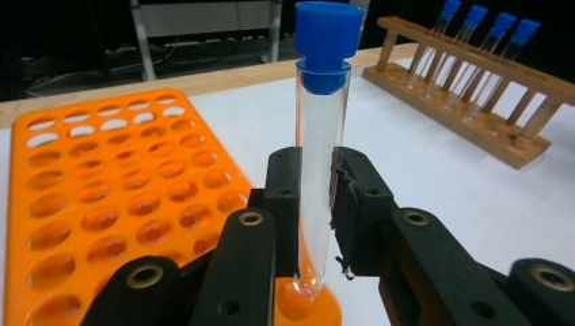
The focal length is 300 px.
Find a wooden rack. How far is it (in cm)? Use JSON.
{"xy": [510, 140], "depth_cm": 32.7}
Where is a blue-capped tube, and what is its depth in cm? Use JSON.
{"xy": [328, 21], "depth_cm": 5.7}
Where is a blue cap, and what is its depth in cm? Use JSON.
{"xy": [528, 26], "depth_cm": 28.8}
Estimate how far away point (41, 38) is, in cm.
142.8
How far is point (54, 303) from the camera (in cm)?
12.5
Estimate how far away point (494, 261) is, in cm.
22.1
